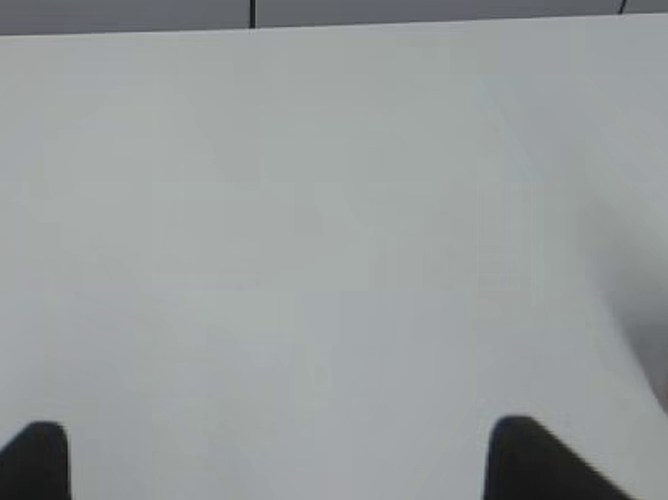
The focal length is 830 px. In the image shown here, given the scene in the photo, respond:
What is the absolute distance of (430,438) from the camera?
0.367m

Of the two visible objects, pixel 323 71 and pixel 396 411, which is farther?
pixel 323 71

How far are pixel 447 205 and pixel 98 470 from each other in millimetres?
247

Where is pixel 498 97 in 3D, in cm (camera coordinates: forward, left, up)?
(57.1, -11.0, 10.3)

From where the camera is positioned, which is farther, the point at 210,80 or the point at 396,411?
the point at 210,80

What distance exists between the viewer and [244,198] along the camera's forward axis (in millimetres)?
472

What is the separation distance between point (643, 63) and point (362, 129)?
0.228m

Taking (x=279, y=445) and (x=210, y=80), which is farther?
(x=210, y=80)

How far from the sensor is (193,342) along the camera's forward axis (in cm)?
39.2

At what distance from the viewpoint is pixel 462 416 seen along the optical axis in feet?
1.236

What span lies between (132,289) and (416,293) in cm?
14.5

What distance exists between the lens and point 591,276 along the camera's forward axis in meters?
0.451

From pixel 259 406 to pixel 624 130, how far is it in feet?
1.052

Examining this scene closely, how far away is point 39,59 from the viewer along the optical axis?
56.1 cm

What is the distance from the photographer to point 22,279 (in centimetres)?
41.0

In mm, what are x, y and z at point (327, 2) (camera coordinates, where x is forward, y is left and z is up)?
(687, 6, 205)

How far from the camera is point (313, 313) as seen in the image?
413mm

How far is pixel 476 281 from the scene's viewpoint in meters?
0.439

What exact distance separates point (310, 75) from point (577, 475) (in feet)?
1.639

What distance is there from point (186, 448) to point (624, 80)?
0.416 m

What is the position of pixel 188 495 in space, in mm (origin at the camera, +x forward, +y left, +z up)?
(334, 59, -99)
